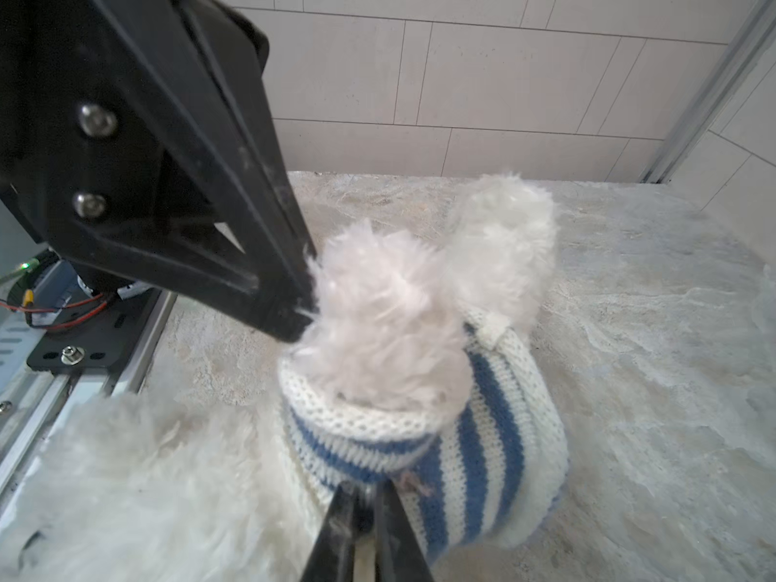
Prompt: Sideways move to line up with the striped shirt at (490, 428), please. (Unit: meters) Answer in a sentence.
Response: For the fingers to line up with the striped shirt at (490, 428), the hand should shift 0.045 meters right.

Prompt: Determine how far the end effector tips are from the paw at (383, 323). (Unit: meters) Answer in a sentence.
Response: The distance from the fingertips to the paw at (383, 323) is 0.054 meters.

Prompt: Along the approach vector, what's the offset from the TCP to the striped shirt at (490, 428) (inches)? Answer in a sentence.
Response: In the gripper's forward direction, the gap from the tips to the striped shirt at (490, 428) measures 0.7 inches.

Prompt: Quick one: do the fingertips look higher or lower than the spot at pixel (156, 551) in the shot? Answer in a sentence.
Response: In the shot, the fingertips appear higher than the spot at pixel (156, 551).

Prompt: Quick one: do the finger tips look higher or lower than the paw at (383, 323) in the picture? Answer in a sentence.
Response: The finger tips are lower in the picture.

